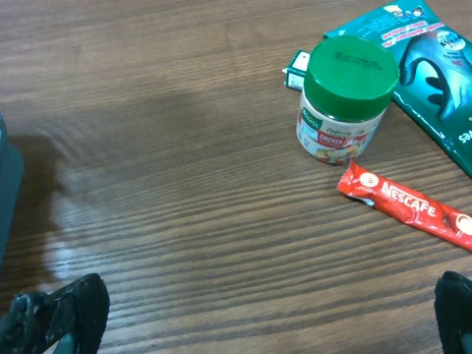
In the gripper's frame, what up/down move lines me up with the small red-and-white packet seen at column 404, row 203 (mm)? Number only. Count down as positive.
57
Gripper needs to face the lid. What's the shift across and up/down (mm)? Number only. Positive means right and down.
[55, -39]
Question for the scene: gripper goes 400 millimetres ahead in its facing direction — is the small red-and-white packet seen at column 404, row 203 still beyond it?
no
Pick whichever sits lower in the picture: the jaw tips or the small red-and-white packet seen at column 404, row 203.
the jaw tips
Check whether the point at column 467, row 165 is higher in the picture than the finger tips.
yes
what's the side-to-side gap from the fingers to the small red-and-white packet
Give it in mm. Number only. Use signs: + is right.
104
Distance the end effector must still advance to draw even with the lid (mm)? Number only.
161
